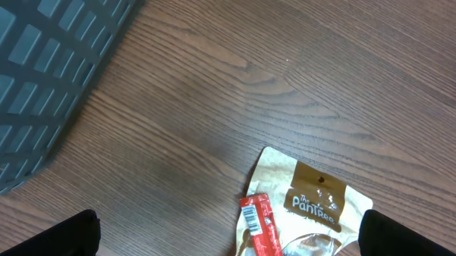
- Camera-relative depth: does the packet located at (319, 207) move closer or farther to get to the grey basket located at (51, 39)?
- Closer
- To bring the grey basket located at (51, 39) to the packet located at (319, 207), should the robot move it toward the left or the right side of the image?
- Right
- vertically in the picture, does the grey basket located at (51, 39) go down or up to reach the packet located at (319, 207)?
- Down
